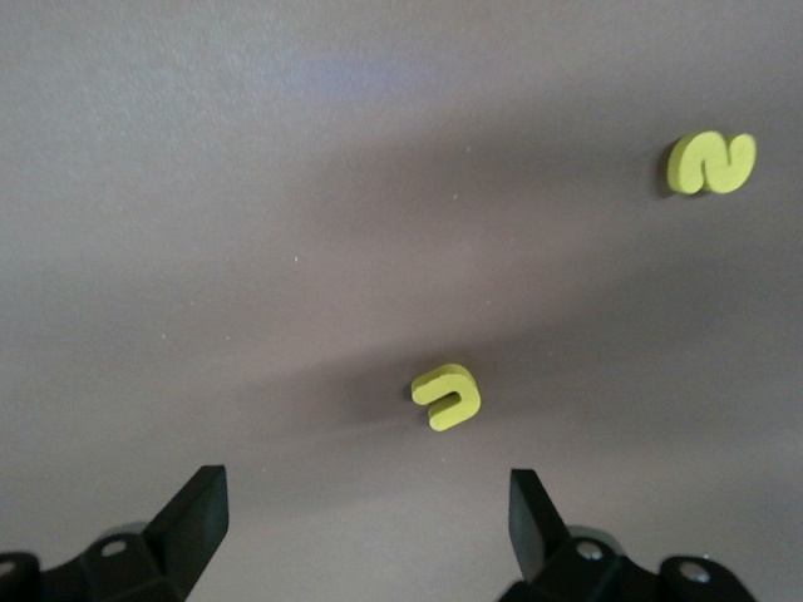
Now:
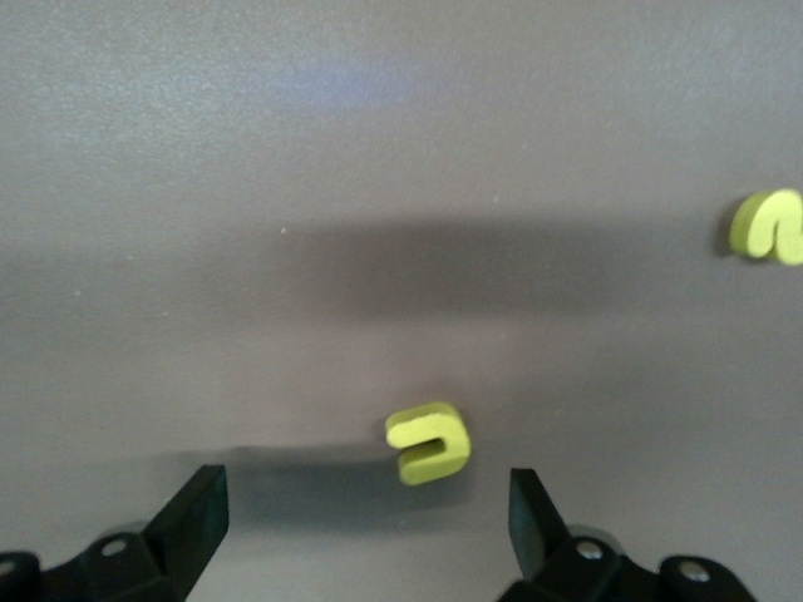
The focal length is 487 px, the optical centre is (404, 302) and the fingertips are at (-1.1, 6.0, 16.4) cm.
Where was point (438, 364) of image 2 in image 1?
[441, 334]
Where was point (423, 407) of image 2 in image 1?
[436, 370]
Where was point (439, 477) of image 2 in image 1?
[461, 420]
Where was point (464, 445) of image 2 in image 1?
[475, 394]
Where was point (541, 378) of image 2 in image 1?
[528, 328]
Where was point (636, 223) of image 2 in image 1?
[581, 186]
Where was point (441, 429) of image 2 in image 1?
[453, 385]
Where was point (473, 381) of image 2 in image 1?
[473, 341]
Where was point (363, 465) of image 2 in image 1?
[398, 422]
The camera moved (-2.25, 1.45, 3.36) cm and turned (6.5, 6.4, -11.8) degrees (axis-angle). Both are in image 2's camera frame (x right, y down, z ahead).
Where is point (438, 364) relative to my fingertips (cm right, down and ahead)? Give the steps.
In image 1: (441, 334)
Lens distortion: small
Without the rotation = (441, 334) rotated by (-6.5, -6.4, 11.8) degrees = (374, 391)
Shift in x = 374 − 438 = -64 px
Pixels from centre = 374 − 404 = -30 px
Depth = (focal length × move right − pixels from centre × move ahead) ÷ shift = (487 × (-2.25) − (-30) × 3.36) ÷ (-64) = (-1095.75 − (-100.8)) ÷ (-64) = -994.95 ÷ (-64) = 15.5 cm
Right of the camera = (x − centre x) × depth ÷ focal length = (438 − 404) × 15.5 ÷ 487 = 1.1 cm
Down from the camera = (y − centre y) × depth ÷ focal length = (364 − 302) × 15.5 ÷ 487 = 2.0 cm
Offset = (right, down, depth) − fingertips = (1.1, 2.0, 15.5) − (-1.1, 6.0, 16.4) = (2.2, -4.0, -0.9) cm
Would closing now pinch that exact spot? no
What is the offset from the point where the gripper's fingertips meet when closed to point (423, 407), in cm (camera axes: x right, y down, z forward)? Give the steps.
In image 1: (436, 370)
Lens distortion: small
Without the rotation = (436, 370) rotated by (-6.5, -6.4, 11.8) degrees = (361, 427)
Shift in x = 361 − 423 = -62 px
Pixels from centre = 361 − 404 = -43 px
Depth = (focal length × move right − pixels from centre × move ahead) ÷ shift = (487 × (-2.25) − (-43) × 3.36) ÷ (-62) = (-1095.75 − (-144.48)) ÷ (-62) = -951.27 ÷ (-62) = 15.3 cm
Right of the camera = (x − centre x) × depth ÷ focal length = (423 − 404) × 15.3 ÷ 487 = 0.6 cm
Down from the camera = (y − centre y) × depth ÷ focal length = (407 − 302) × 15.3 ÷ 487 = 3.3 cm
Offset = (right, down, depth) − fingertips = (0.6, 3.3, 15.3) − (-1.1, 6.0, 16.4) = (1.7, -2.7, -1.1) cm
Would closing now pinch that exact spot? no
